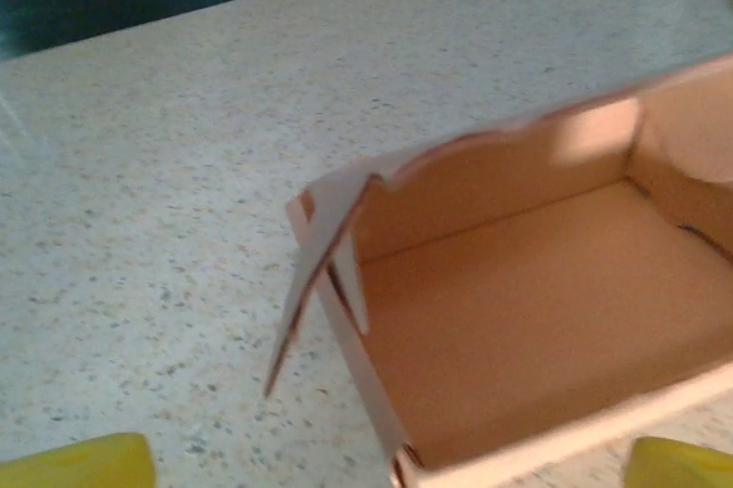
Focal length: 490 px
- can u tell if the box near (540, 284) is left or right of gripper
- right
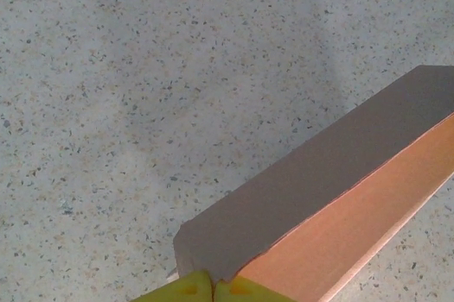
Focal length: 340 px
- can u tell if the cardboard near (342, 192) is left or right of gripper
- right
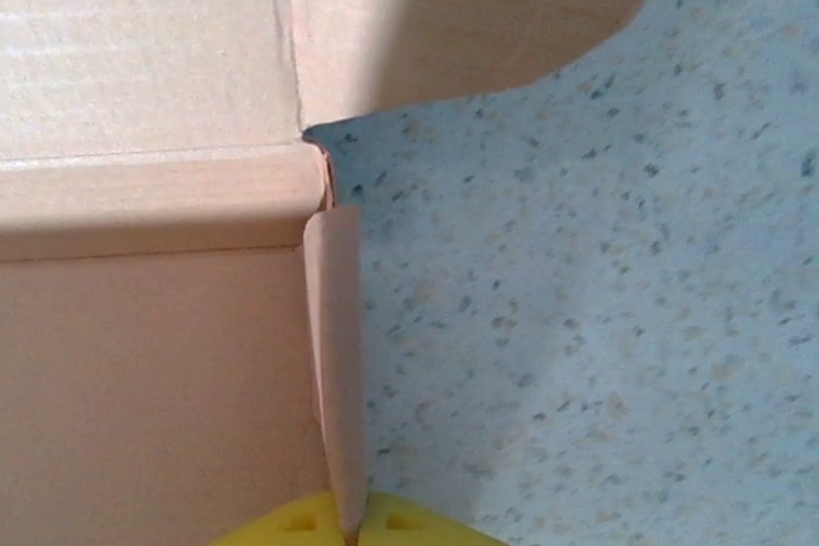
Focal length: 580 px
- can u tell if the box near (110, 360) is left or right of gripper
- left
